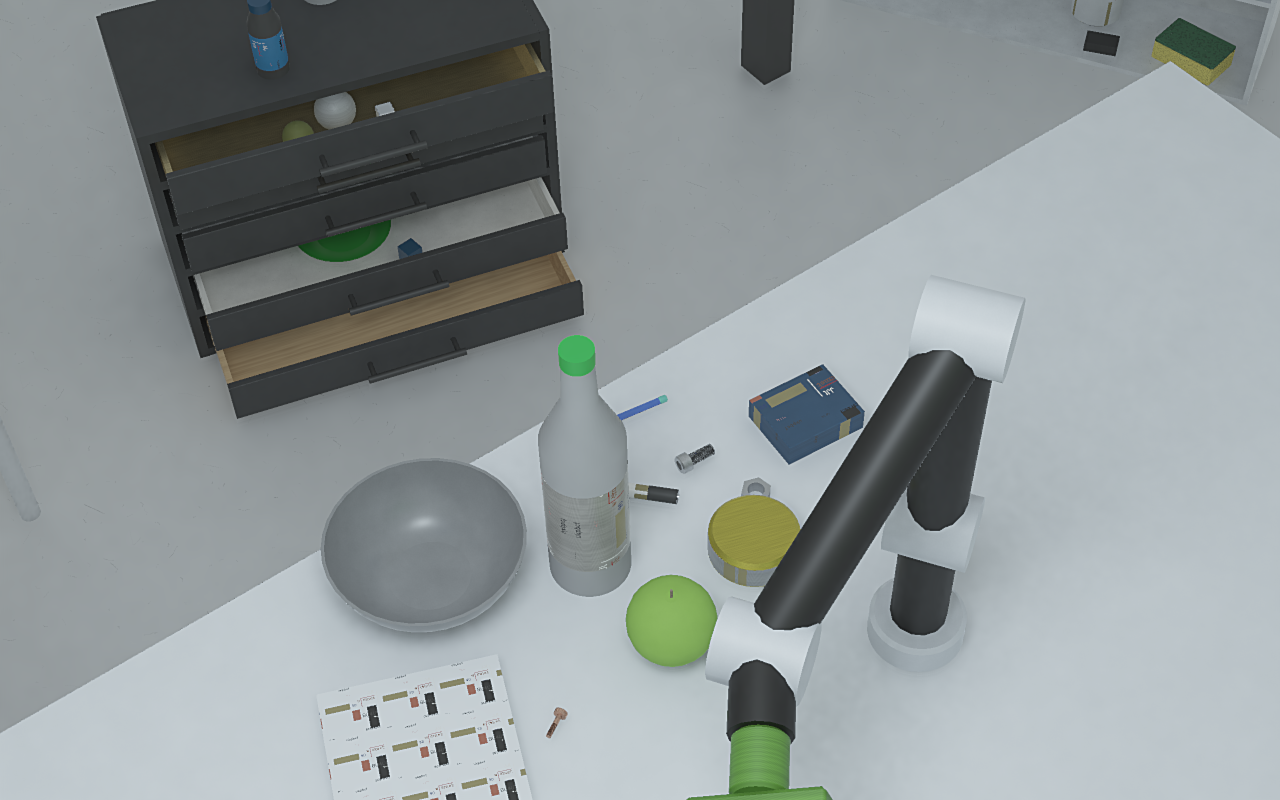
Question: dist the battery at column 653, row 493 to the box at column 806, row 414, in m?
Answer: 0.17 meters.

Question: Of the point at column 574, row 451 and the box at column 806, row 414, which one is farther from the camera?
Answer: The box at column 806, row 414.

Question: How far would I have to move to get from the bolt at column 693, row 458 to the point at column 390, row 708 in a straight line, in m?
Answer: 0.38 meters.

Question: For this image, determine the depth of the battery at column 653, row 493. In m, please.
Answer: 1.84 meters.

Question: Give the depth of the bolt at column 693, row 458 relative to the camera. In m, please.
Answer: 1.86 meters.

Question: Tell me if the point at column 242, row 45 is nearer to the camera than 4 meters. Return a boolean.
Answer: True

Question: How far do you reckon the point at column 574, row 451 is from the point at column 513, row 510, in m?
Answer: 0.17 meters.

